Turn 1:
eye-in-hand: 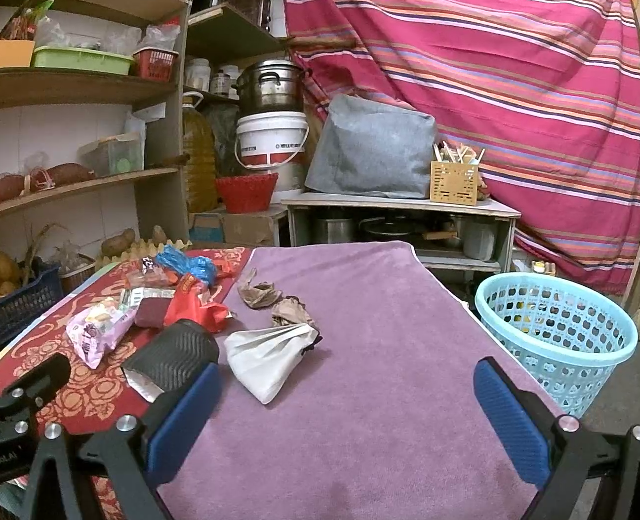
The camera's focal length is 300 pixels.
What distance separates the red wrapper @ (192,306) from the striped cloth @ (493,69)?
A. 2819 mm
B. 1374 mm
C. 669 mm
B
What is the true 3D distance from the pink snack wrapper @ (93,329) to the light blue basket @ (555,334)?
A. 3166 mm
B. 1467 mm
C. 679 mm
C
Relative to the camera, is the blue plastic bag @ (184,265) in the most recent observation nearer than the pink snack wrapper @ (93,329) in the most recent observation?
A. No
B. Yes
A
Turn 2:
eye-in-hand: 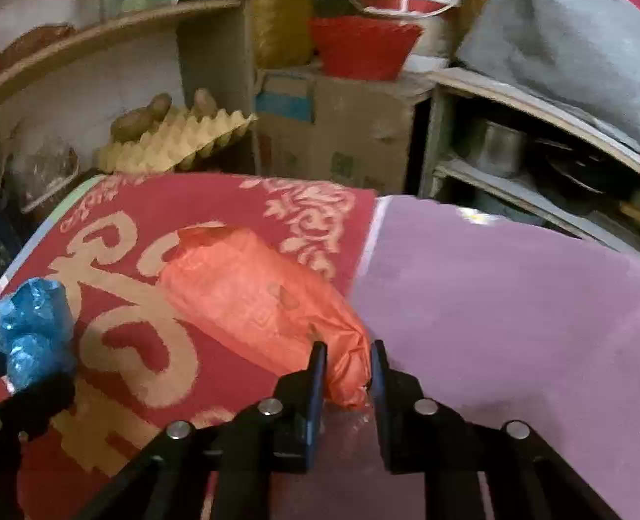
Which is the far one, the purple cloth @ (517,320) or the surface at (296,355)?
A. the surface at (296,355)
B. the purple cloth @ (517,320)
B
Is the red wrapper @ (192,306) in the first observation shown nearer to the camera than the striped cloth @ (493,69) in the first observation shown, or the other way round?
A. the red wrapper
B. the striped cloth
A
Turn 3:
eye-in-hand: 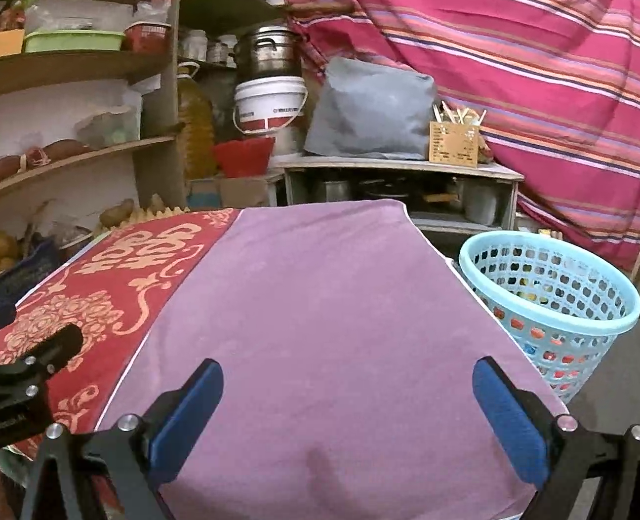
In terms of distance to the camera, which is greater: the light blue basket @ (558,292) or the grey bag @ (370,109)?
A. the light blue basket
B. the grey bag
B
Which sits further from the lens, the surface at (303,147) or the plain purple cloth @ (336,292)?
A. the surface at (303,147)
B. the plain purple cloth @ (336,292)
A
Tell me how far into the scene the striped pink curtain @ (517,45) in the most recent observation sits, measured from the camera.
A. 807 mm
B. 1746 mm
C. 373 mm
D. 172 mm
A
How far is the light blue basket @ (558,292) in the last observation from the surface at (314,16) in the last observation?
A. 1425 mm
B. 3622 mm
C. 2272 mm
A
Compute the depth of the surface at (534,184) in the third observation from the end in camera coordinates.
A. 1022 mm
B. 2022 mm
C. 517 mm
A
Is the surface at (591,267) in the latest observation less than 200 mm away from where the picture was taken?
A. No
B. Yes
A
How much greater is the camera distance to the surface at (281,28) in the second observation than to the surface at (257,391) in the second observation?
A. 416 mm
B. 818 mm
A
